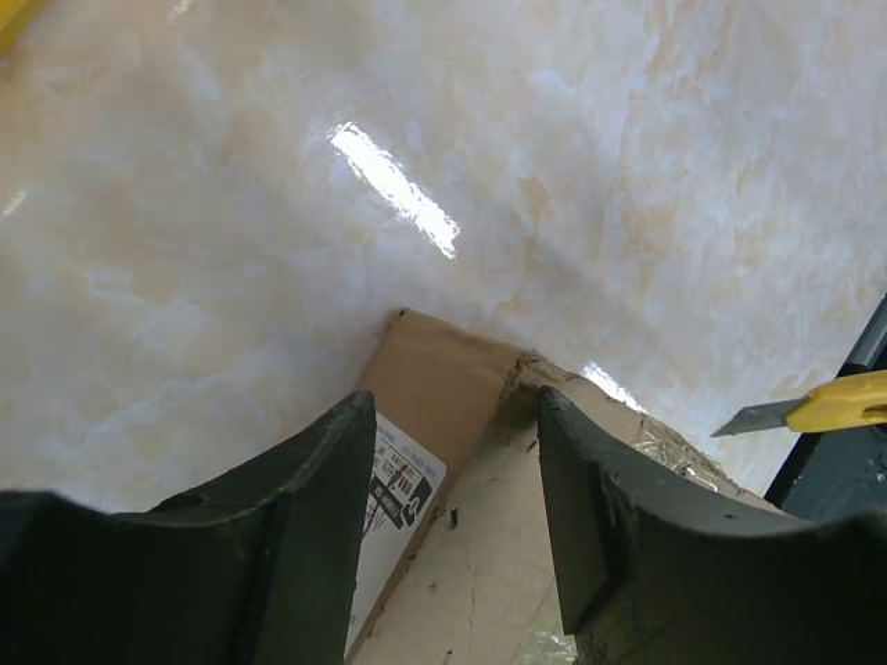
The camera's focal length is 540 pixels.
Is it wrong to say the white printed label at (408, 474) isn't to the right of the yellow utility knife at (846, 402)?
no
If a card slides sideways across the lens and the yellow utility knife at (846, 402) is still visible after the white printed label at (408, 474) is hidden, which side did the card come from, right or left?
left
